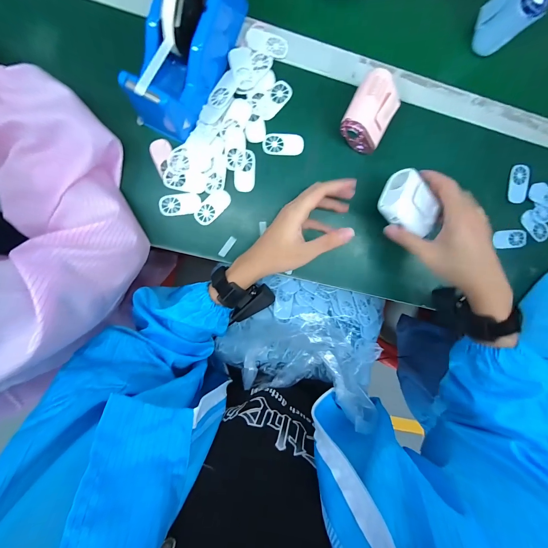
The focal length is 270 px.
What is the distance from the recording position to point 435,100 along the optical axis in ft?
1.404

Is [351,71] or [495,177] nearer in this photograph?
[351,71]

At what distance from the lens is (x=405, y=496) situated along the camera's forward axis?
0.210 metres

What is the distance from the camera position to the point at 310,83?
1.287ft

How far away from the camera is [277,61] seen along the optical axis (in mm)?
379

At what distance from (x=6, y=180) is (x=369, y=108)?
460 mm

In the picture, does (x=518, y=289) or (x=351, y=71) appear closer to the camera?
(x=351, y=71)

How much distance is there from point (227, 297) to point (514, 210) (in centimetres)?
48.9

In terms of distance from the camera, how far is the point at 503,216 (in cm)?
45.2

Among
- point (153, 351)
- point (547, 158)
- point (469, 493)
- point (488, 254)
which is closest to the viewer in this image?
point (469, 493)

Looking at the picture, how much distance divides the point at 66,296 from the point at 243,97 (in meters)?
0.337

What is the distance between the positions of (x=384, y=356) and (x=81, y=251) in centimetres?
84.9

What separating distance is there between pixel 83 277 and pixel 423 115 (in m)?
0.624

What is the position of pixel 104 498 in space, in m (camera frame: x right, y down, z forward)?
(-0.116, 0.154, 0.186)

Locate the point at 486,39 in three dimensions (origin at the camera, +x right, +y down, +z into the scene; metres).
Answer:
(0.308, -0.341, 0.396)

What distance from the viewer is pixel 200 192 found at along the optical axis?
396 mm

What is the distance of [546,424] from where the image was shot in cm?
32.5

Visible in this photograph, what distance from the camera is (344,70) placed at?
1.302 feet

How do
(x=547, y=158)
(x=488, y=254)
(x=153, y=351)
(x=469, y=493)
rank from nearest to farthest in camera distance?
(x=469, y=493) < (x=488, y=254) < (x=153, y=351) < (x=547, y=158)

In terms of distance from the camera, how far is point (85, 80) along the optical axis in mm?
403

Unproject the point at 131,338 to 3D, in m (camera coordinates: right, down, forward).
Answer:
(-0.198, 0.089, 0.378)

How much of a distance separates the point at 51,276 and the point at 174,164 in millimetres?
206

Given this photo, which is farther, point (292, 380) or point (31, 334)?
point (292, 380)
